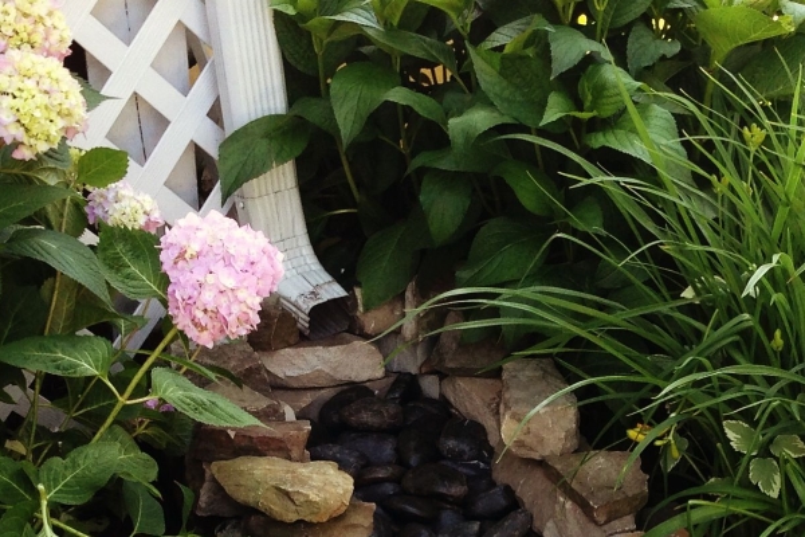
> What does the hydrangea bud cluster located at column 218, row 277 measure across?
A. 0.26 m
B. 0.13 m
B.
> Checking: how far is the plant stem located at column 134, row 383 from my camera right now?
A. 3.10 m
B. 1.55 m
B.
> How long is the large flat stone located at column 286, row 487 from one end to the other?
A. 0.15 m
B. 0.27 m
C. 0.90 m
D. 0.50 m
A.
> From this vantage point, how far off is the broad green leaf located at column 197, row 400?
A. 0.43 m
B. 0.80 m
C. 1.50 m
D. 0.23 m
C.
